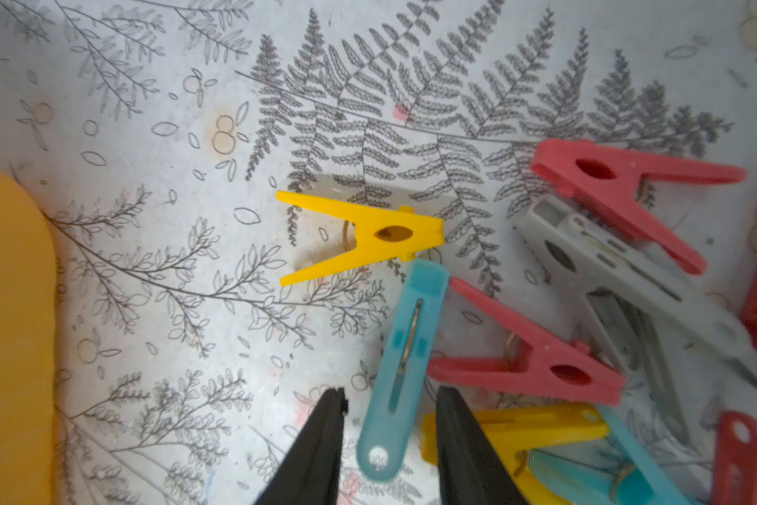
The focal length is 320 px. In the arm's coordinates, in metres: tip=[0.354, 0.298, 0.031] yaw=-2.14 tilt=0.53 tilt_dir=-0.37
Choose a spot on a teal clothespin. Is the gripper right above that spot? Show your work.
Teal clothespin: at (406, 333)
Going straight down, the gripper lands at: (391, 406)
Offset right in the image: about 0.004 m
Offset up in the image: about 0.019 m
Image right, in the arm's axes = (cos(yaw), sin(yaw)) = (cos(-2.14), sin(-2.14)) = (-0.539, -0.842)
Image up, in the arm's axes = (-sin(yaw), cos(yaw)) = (0.842, -0.539)
Move = offset right * image right + offset up * image up = 0.004 * (-0.539, -0.842) + 0.019 * (0.842, -0.539) = (0.014, -0.014) m
Target = tip + move = (0.354, 0.298) + (0.014, -0.014) = (0.368, 0.284) m
Distance to move = sqrt(0.014^2 + (-0.014)^2) = 0.01980 m
Lined up (within 0.02 m)? 0.01980 < 0.02, so yes
